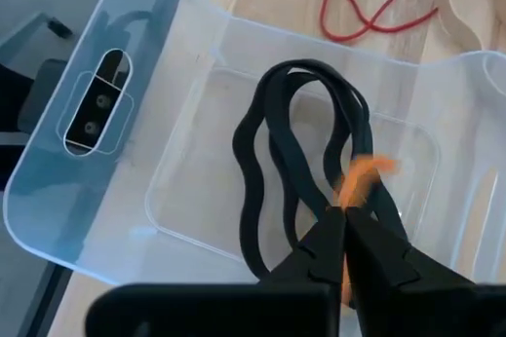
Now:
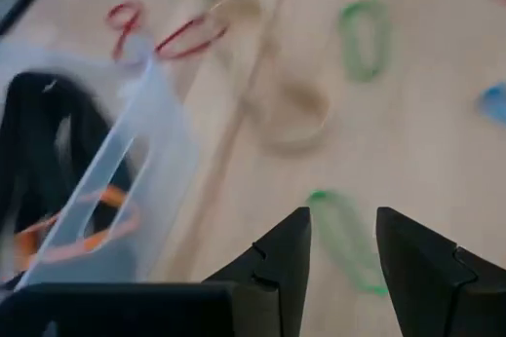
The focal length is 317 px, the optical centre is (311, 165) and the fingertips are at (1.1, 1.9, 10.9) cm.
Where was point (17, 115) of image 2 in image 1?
[260, 104]
